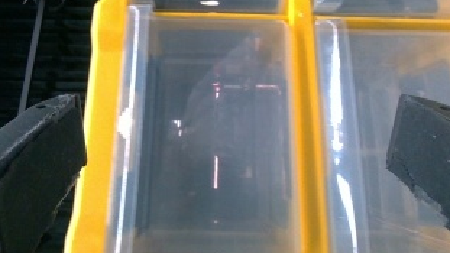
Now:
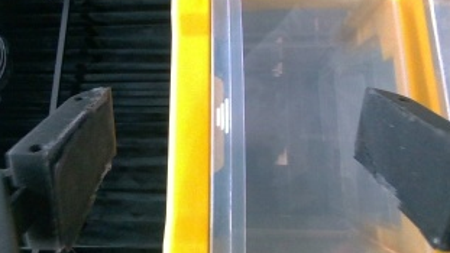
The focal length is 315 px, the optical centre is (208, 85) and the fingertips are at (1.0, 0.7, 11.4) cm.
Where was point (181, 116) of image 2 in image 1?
[92, 123]
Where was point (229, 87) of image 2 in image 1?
[131, 97]
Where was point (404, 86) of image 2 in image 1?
[292, 105]
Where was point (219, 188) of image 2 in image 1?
[118, 190]
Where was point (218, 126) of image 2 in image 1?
[122, 133]
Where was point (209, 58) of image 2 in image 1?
[119, 72]
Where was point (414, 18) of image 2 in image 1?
[305, 44]
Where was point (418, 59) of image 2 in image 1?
[305, 82]
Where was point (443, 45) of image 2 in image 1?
[323, 70]
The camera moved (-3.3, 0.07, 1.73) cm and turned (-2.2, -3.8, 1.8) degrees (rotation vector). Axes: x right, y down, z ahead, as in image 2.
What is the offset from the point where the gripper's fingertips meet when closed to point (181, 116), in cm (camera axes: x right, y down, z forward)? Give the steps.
Same point in image 1: (92, 123)
Lens distortion: small
Corrected for the turn = (92, 123) rotated by (2.2, 3.8, -1.8) degrees = (117, 113)
Parallax in x = 117 - 181 = -64 px
Pixels from centre = 117 - 208 = -91 px
Depth = (focal length · move right - pixels from centre · move ahead) / parallax = (315 · (-3.3) - (-91) · 1.73) / (-64) = (-1039.5 - (-157.43)) / (-64) = -882.07 / (-64) = 13.8 cm
Right of the camera = (x - centre x) · depth / focal length = (181 - 208) · 13.8 / 315 = -1.2 cm
Down from the camera = (y - centre y) · depth / focal length = (116 - 85) · 13.8 / 315 = 1.4 cm
Offset = (right, down, depth) - fingertips = (-1.2, 1.4, 13.8) - (1.0, 0.7, 11.4) = (-2.2, 0.7, 2.4) cm
Between the fingers? no
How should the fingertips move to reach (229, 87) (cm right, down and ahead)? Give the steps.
Same point in image 1: (131, 97)
Lens distortion: small
Corrected for the turn = (131, 97) rotated by (2.2, 3.8, -1.8) degrees = (153, 87)
Parallax in x = 153 - 229 = -76 px
Pixels from centre = 153 - 208 = -55 px
Depth = (focal length · move right - pixels from centre · move ahead) / parallax = (315 · (-3.3) - (-55) · 1.73) / (-76) = (-1039.5 - (-95.15)) / (-76) = -944.35 / (-76) = 12.4 cm
Right of the camera = (x - centre x) · depth / focal length = (229 - 208) · 12.4 / 315 = 0.8 cm
Down from the camera = (y - centre y) · depth / focal length = (87 - 85) · 12.4 / 315 = 0.1 cm
Offset = (right, down, depth) - fingertips = (0.8, 0.1, 12.4) - (1.0, 0.7, 11.4) = (-0.2, -0.6, 1.0) cm
Between the fingers? maybe
